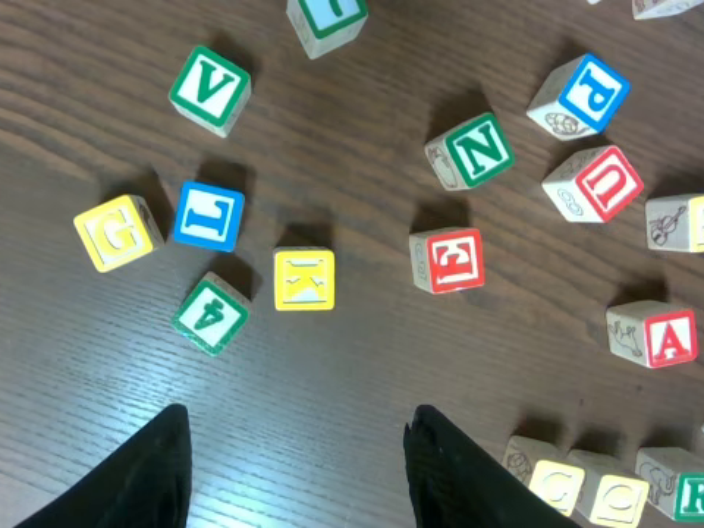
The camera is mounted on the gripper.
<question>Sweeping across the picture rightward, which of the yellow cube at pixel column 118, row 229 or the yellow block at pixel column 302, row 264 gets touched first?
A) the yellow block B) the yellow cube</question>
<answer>B)</answer>
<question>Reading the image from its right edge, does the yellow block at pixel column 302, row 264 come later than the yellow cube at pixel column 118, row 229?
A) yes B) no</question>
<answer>B)</answer>
